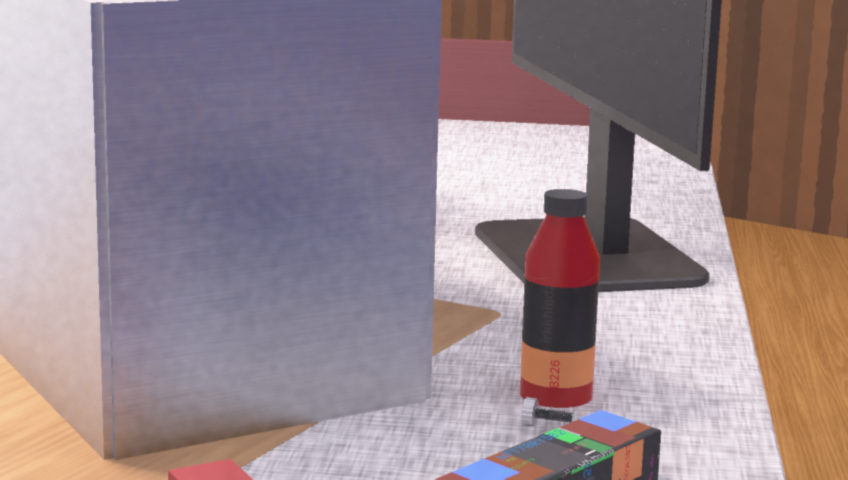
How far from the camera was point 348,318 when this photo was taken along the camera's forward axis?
3.611ft

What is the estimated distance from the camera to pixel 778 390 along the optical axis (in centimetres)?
343.5

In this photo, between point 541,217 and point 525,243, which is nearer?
point 525,243

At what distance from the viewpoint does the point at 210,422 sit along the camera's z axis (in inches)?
41.96

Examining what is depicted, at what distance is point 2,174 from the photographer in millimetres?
1163

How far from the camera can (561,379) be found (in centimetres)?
113.9

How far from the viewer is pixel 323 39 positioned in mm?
1040

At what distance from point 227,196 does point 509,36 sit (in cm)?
419.6

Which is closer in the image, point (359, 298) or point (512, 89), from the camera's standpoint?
point (359, 298)

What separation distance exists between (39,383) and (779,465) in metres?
0.51

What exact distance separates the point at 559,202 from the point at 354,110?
0.16 meters

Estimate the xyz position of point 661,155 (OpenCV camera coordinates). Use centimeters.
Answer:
(28.6, -10.2, 196.4)

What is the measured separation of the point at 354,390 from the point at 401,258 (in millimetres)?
96

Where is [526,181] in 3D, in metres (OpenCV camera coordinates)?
(0.114, -0.065, 1.815)

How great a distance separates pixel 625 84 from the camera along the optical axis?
139.1 centimetres

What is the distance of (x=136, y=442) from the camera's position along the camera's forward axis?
1.04 meters

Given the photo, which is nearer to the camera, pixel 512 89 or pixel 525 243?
pixel 525 243
